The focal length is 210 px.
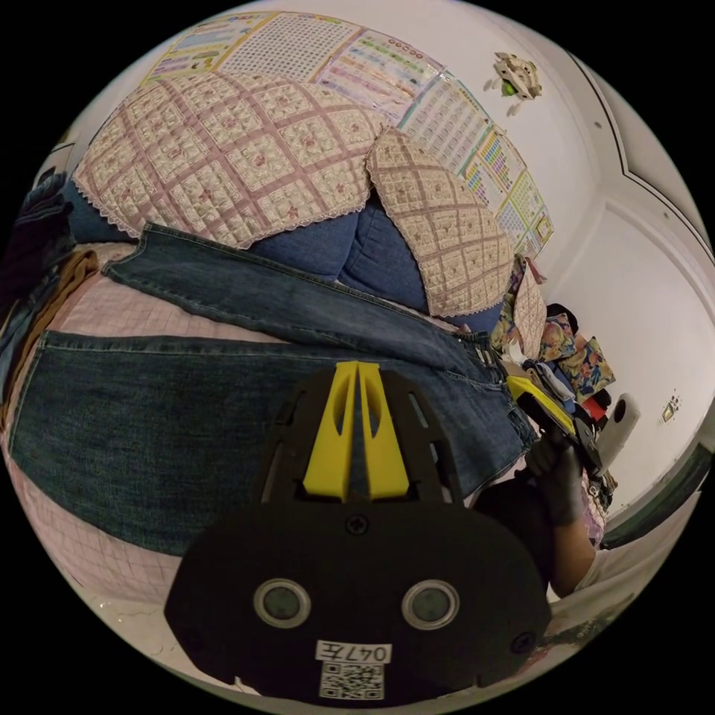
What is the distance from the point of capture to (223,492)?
0.225 meters

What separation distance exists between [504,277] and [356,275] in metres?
1.309

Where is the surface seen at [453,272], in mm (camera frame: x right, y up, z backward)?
(567, 541, -1111)

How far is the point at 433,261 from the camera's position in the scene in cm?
102.0

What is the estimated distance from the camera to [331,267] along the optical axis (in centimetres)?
90.4

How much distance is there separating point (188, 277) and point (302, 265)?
0.460m

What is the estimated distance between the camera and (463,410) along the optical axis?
701mm

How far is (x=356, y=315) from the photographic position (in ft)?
2.608

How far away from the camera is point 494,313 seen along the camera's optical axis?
1.516 metres

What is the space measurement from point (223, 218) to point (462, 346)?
132.2 cm

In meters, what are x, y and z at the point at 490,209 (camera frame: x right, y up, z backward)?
(1.303, 1.517, -1.497)

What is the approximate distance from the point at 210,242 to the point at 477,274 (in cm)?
150.4

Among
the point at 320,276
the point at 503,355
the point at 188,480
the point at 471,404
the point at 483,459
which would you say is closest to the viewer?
the point at 188,480

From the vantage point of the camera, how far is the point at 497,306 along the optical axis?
4.883 ft

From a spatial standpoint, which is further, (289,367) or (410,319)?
(410,319)

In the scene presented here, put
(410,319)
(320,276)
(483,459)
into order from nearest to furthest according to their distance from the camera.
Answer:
1. (483,459)
2. (320,276)
3. (410,319)

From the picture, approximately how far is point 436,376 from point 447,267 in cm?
71.7

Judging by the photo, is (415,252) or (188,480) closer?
(188,480)

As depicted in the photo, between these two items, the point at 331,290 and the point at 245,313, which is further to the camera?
the point at 331,290

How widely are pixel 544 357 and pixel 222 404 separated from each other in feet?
12.698

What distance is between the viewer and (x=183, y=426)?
0.255 m

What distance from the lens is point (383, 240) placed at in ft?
3.006

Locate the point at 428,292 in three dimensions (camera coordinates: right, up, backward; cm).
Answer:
(39.2, 39.8, -110.7)
